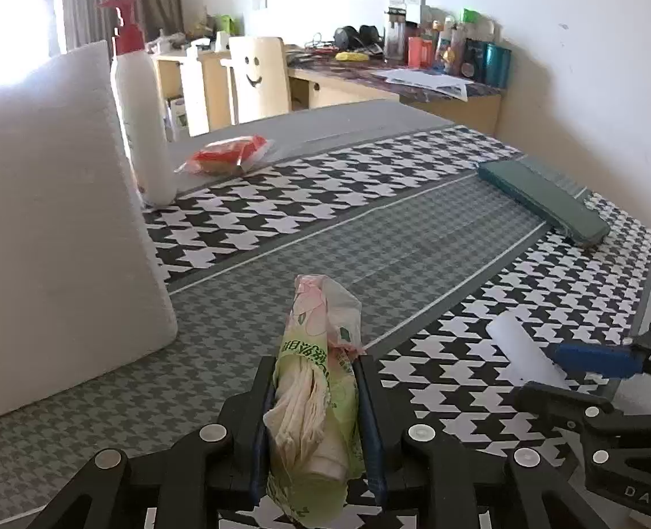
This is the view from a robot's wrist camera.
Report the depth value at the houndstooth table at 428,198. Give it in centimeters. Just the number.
32.0

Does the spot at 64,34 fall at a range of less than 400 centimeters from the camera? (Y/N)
Y

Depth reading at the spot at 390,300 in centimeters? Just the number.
21.8

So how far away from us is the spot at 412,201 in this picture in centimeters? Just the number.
31.3

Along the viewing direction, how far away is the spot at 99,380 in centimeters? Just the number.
16.1

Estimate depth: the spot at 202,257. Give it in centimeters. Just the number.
24.5

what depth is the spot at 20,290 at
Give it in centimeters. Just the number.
11.0

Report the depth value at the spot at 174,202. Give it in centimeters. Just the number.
30.6

